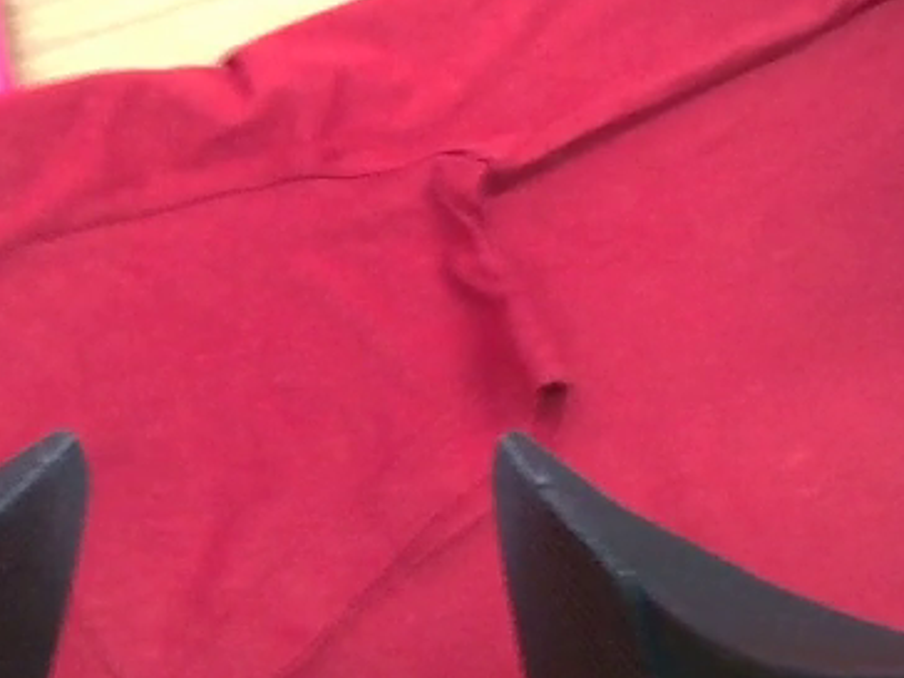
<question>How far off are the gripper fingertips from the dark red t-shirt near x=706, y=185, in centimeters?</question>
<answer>27</answer>
